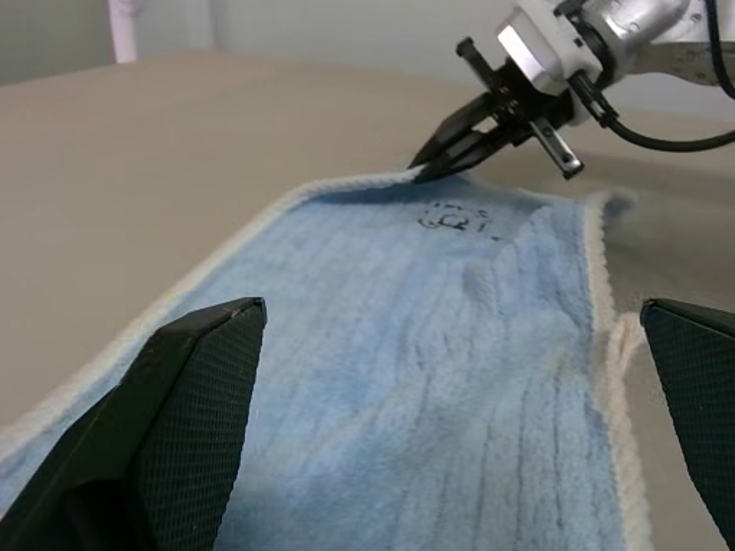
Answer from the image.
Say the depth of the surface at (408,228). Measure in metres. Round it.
0.33 m
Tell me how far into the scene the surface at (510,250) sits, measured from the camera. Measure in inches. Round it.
11 in
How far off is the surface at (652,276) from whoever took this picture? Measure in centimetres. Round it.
31 cm
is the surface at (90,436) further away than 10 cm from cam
nope
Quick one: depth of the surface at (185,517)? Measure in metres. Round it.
0.07 m
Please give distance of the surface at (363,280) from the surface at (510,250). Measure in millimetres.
77 mm
